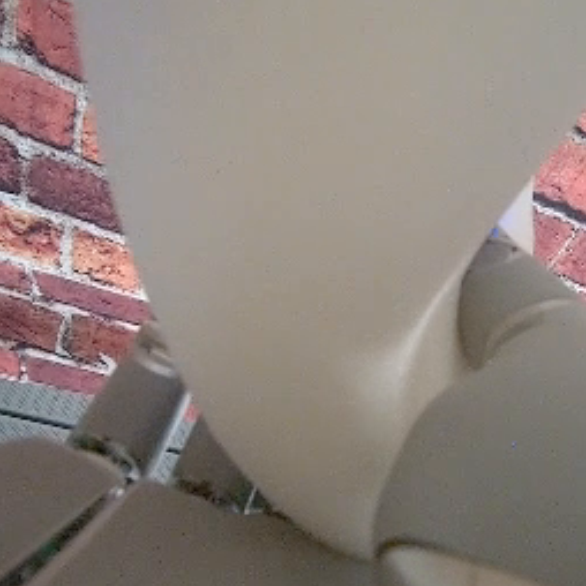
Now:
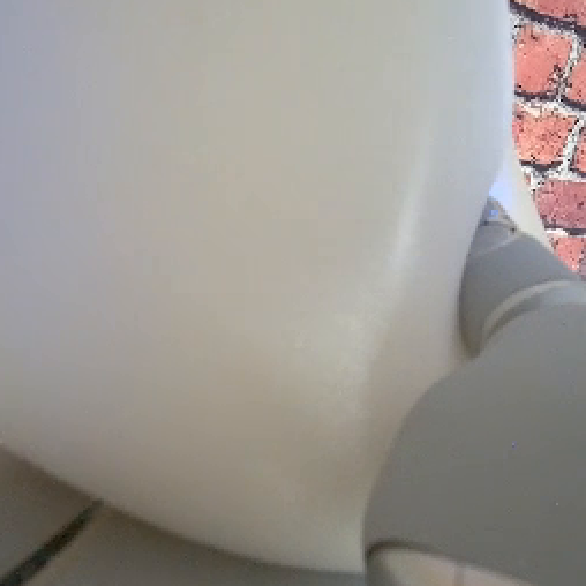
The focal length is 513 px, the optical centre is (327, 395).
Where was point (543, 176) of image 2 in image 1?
out of view
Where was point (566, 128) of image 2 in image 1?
out of view
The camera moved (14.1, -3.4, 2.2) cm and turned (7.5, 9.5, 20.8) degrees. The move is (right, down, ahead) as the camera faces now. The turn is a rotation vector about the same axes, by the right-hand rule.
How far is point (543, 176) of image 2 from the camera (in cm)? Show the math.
In image 1: out of view, so can't triangulate
Estimated depth ~ 66.5 cm
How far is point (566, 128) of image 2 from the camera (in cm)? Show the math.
In image 1: out of view, so can't triangulate
Estimated depth ~ 64.1 cm
